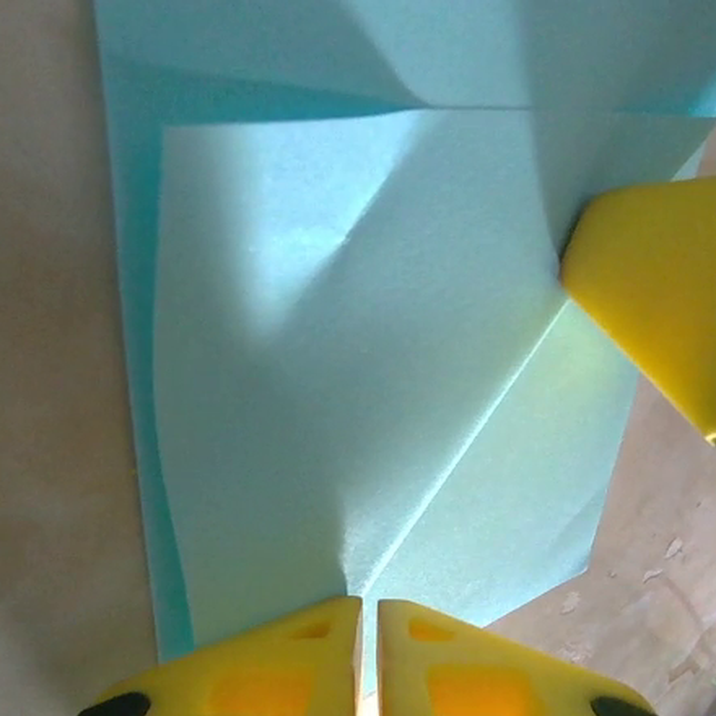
Tell me the gap between the fingertips and the light-blue paper plane. Answer in centimeters.
3.3 centimeters
